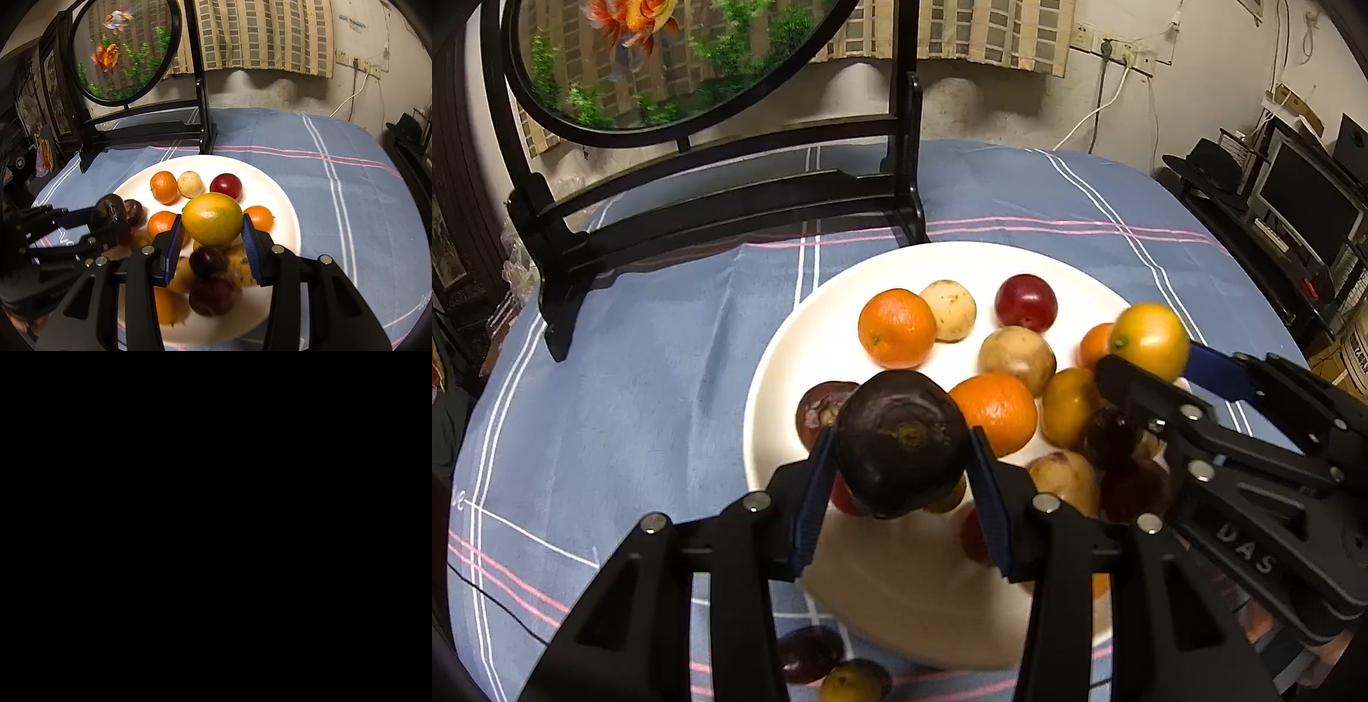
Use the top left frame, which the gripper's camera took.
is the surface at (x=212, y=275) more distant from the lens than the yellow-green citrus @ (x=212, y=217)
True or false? true
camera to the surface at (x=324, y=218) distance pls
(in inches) 6.8 in, roughly.
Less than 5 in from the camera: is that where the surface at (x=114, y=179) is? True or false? false
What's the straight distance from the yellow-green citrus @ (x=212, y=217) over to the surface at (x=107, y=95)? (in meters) About 0.358 m apart.
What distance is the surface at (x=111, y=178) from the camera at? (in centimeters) Depth: 28.6 cm.
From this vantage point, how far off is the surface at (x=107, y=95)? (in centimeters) Approximately 27.9 cm.
